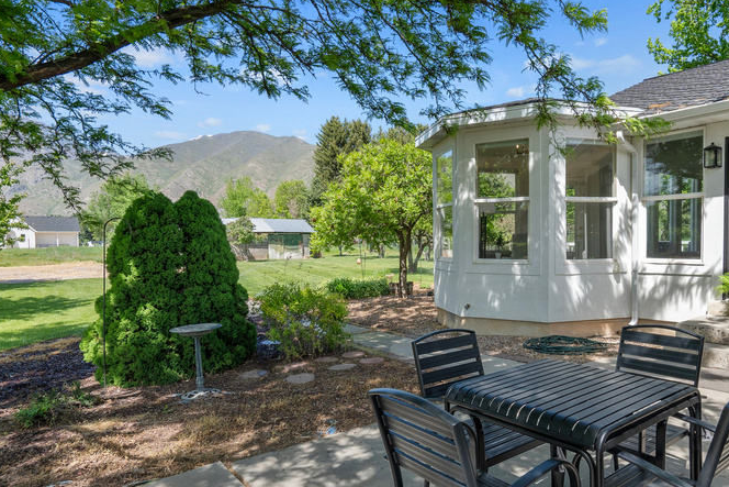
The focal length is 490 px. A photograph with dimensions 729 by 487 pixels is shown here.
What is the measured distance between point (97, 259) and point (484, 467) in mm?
38544

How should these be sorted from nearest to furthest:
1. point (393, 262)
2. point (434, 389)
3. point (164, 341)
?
point (434, 389) < point (164, 341) < point (393, 262)

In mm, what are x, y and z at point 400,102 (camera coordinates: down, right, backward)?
(-1457, 411, -5210)

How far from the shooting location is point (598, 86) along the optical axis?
4105mm

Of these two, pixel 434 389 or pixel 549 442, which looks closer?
pixel 549 442

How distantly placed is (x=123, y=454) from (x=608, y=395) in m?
3.53

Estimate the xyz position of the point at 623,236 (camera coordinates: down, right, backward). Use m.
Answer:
(-0.11, 4.06, -7.18)

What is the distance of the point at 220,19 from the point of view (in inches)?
204

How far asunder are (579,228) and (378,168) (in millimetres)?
6253

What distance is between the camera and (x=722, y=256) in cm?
601

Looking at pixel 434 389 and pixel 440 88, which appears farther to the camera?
pixel 440 88

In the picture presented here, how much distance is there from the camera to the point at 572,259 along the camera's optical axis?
23.2ft

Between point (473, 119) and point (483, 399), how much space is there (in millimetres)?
5026

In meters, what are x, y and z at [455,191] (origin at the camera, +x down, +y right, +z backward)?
(-0.85, 1.55, -8.09)

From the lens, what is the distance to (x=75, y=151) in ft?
17.5

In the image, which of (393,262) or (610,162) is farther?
(393,262)

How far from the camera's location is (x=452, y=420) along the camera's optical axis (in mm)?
1629

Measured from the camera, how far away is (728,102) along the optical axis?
553cm

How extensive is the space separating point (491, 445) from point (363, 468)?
111cm

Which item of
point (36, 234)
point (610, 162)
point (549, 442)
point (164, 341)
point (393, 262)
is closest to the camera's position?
point (549, 442)

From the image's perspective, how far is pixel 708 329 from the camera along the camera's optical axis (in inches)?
209

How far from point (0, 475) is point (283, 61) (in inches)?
165

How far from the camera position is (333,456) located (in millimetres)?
3594
